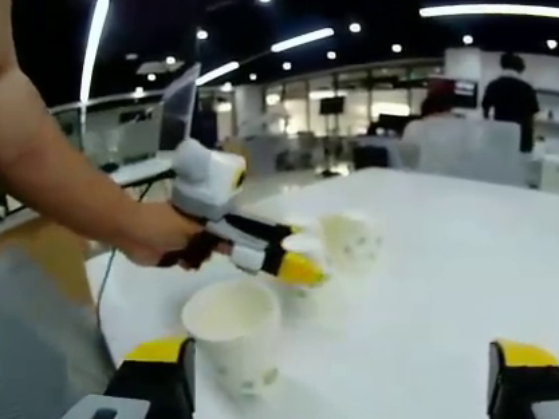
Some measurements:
- If you measured from the camera, would point (x=406, y=105) or point (x=463, y=10) be closer?
[a] point (x=406, y=105)
[b] point (x=463, y=10)
- [b]
- If you measured from the camera, would point (x=211, y=261) or point (x=311, y=80) be closer?
[a] point (x=211, y=261)
[b] point (x=311, y=80)
- [a]
- If you measured from the camera, would point (x=294, y=394) or point (x=483, y=60) be closer?
[a] point (x=483, y=60)
[b] point (x=294, y=394)
- [b]
- Estimate how far from the lens point (x=371, y=93) is.
[a] 3.43 meters
[b] 5.33 meters
[c] 2.21 meters
- [b]
